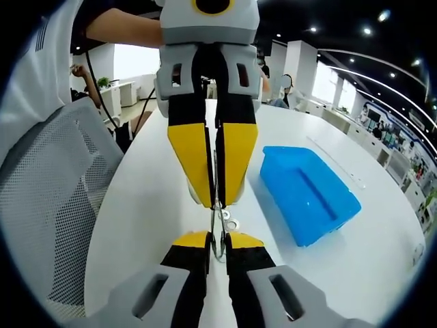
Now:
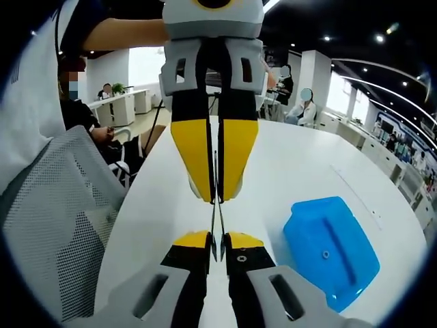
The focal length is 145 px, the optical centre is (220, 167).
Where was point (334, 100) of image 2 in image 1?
[319, 88]
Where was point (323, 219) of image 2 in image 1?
[298, 170]
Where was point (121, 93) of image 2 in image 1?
[107, 86]
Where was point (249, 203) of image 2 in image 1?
hidden
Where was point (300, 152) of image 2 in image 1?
[277, 125]
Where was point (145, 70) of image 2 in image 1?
[130, 64]
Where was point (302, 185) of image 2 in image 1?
hidden
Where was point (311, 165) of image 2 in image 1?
[288, 134]
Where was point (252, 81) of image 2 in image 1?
moved
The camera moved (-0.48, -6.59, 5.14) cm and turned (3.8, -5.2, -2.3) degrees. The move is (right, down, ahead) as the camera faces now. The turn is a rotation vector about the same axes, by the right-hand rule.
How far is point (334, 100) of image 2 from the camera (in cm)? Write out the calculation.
Same point in image 1: (319, 88)
Lens distortion: too large to triangulate
Estimated depth ≈ 330.0 cm
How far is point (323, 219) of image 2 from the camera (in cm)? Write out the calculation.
Same point in image 1: (298, 170)
Lens distortion: too large to triangulate
Estimated depth ≈ 20.6 cm
